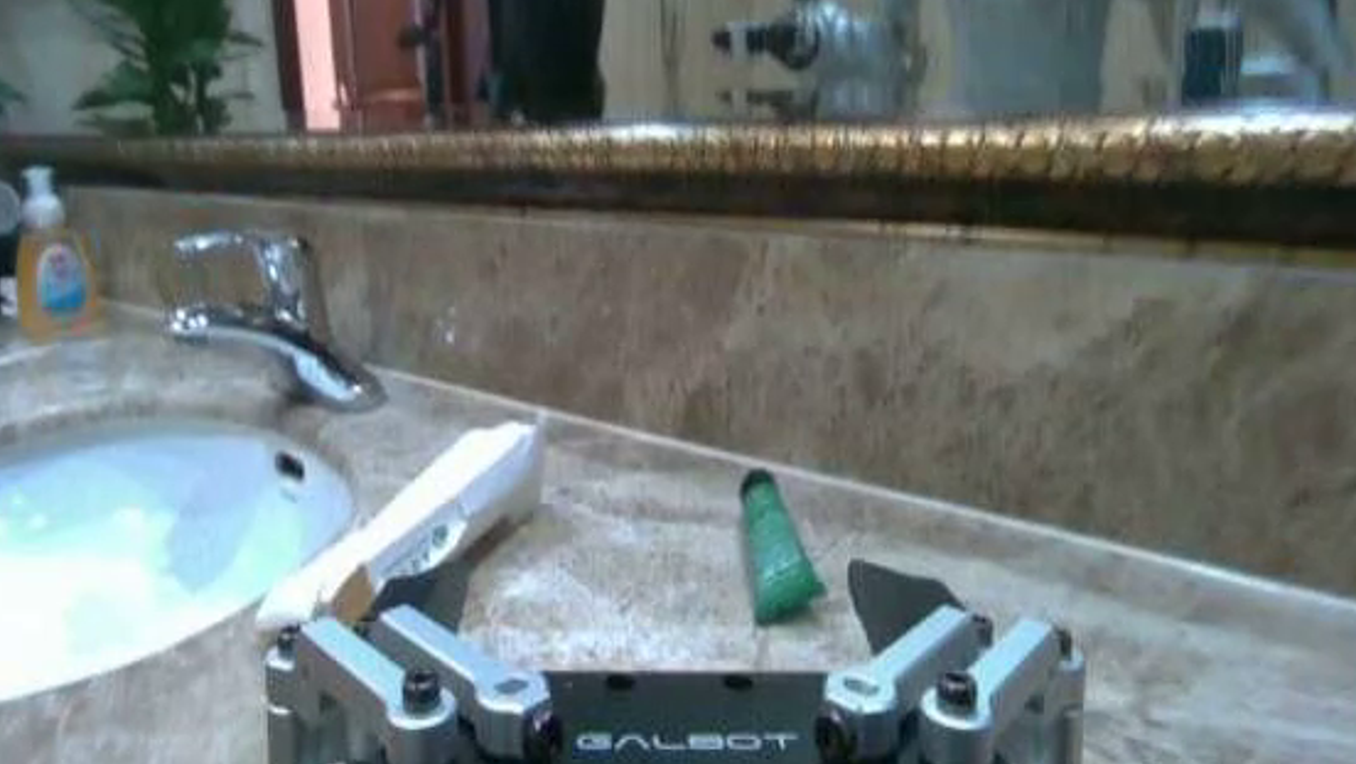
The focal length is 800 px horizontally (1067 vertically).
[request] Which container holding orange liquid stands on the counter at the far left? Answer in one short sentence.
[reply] A pump bottle with a white top stands there.
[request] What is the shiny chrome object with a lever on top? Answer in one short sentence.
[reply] It is a tap.
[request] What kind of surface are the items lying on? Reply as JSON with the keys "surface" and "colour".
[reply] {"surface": "stone-look countertop", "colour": "beige-brown"}
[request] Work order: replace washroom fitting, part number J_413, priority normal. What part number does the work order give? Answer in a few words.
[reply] J_413
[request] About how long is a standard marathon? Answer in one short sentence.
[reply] A standard marathon is about 42.2 kilometres long.
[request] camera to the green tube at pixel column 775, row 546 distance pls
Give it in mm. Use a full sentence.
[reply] The green tube at pixel column 775, row 546 sits 426 mm from the camera.
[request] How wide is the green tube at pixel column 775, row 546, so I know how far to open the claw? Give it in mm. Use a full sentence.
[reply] To grasp the green tube at pixel column 775, row 546, the gripper must open about 35 mm.
